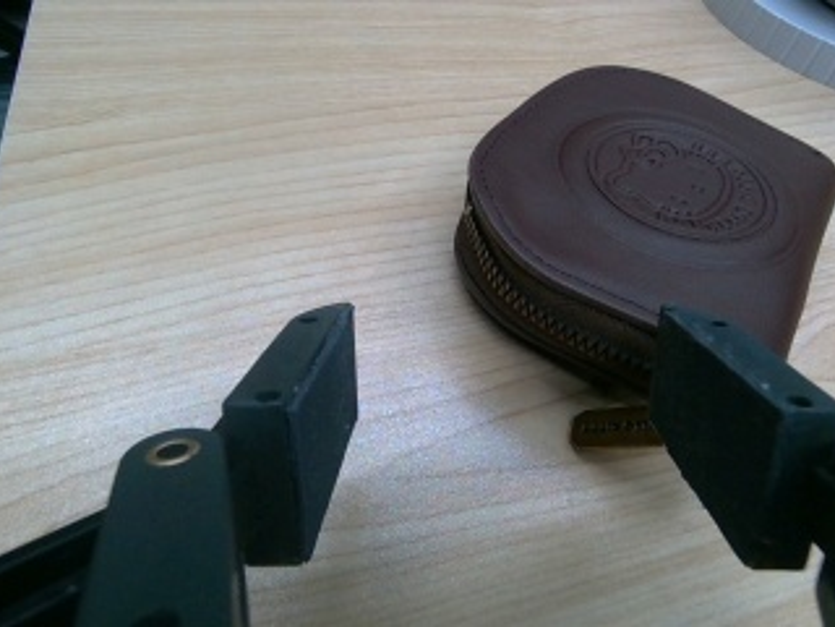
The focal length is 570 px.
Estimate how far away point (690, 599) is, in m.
0.115
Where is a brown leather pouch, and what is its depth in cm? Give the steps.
Position in the image: (648, 202)
Opposite edges: (471, 175), (805, 286)
Apparent size = sqrt((805 - 471)^2 + (286 - 175)^2) = 352 px
Actual size: about 8.3 cm
Distance from the camera = focal length * actual size / apparent size = 570 * 8.3 / 352 = 13.4 cm
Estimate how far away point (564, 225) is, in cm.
12.9
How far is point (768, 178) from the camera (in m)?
0.150
